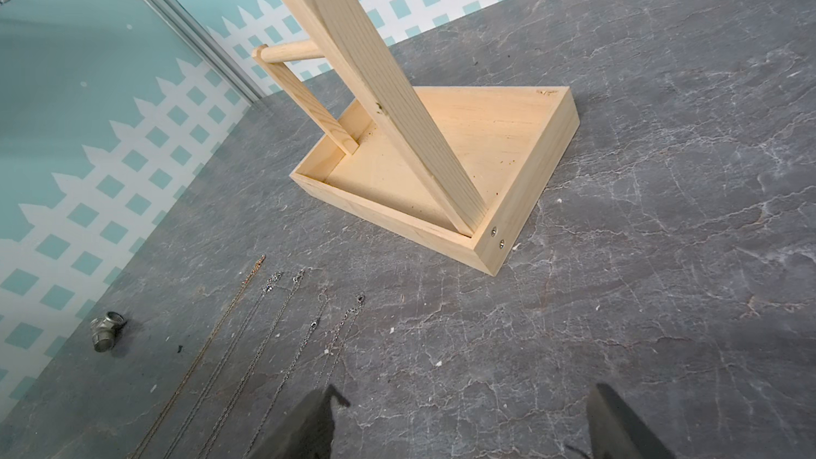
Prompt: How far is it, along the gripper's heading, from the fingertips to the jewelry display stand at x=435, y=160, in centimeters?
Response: ~13.9 cm

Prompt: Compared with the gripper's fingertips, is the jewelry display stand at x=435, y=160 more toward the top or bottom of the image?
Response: top

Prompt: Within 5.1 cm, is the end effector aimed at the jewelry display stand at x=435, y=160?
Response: yes

